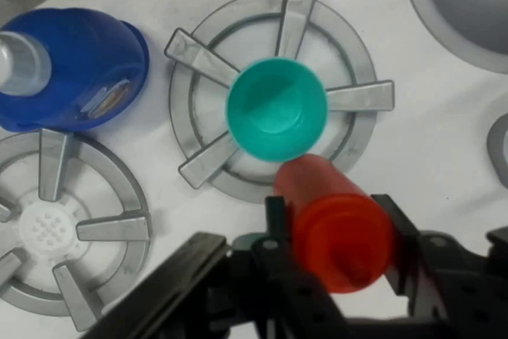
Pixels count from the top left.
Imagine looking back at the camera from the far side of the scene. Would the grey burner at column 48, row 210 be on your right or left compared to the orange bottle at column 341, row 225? Right
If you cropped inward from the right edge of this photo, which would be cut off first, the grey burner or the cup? The cup
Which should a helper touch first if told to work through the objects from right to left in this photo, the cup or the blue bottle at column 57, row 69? The cup
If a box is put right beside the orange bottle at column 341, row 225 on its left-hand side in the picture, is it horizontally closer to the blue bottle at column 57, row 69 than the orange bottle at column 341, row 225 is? Yes
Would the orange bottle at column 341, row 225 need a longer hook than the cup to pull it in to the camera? No
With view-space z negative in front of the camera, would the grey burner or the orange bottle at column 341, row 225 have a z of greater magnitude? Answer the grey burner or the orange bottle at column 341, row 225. The grey burner
